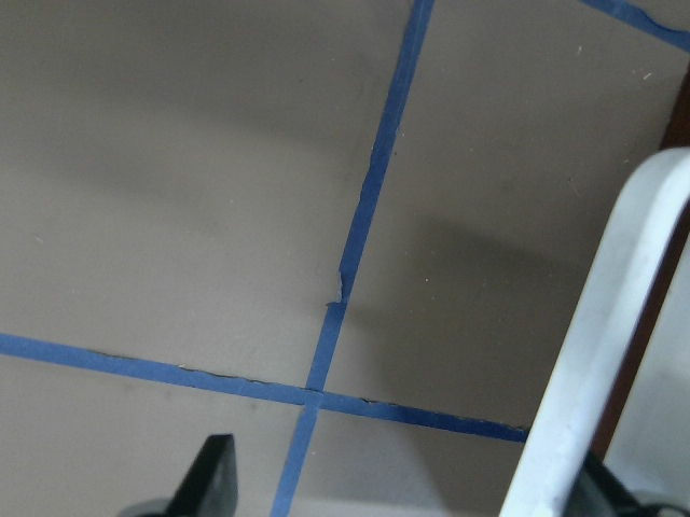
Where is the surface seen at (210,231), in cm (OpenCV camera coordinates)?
(-6.8, -1.2, 24.0)

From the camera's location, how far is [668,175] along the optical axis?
13.8 centimetres

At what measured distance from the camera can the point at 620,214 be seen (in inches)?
5.66

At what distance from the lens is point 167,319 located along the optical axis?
24.3 centimetres

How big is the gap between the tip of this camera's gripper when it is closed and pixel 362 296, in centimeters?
11.0

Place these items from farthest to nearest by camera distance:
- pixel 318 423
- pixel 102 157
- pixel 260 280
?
pixel 318 423 → pixel 260 280 → pixel 102 157

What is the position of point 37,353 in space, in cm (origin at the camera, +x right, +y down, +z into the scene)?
(-14.7, 4.6, 23.3)

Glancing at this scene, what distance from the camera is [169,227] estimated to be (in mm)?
235

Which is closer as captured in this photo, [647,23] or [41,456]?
[41,456]

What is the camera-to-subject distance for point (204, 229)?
239 millimetres

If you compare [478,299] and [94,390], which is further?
[478,299]

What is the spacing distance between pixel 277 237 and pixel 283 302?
0.034 m

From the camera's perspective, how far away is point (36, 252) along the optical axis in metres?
0.225

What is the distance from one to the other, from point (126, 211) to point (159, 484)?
142 millimetres

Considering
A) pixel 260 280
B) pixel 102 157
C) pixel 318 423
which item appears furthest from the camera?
pixel 318 423

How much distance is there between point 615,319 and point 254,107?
0.575 ft

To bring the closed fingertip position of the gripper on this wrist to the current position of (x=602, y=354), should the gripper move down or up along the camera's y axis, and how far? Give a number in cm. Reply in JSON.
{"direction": "up", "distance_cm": 3.3}

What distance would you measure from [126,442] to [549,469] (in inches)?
8.08

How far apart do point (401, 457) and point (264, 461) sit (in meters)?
0.078

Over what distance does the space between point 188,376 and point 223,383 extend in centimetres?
1.8

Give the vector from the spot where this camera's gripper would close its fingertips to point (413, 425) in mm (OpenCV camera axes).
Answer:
(25, 38, 125)

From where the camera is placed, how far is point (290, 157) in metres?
0.241

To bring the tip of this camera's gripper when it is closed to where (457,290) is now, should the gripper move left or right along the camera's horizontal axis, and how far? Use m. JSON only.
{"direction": "right", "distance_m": 0.048}

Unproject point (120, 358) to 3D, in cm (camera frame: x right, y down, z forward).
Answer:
(-11.2, 5.0, 24.2)

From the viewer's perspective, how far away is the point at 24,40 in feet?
0.683

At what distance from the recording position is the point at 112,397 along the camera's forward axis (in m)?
0.244

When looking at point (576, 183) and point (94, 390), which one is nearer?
point (94, 390)
